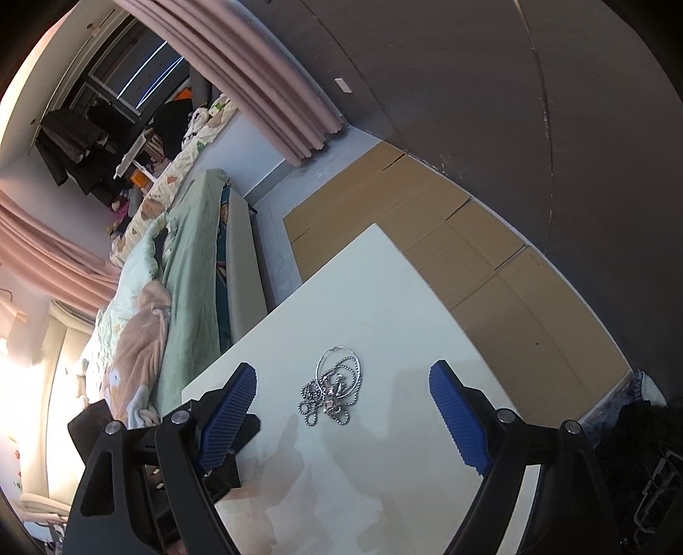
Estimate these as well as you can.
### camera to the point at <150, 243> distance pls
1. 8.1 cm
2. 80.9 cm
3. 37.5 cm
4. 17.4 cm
2

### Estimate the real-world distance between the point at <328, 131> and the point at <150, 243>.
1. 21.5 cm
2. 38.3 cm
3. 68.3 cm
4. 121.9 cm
4

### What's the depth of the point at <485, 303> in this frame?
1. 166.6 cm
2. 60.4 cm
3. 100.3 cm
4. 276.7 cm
2

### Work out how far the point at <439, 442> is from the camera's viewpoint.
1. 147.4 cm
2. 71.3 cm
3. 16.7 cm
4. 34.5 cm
3

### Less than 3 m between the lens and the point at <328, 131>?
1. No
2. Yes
2

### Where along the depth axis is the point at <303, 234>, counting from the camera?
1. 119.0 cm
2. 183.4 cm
1

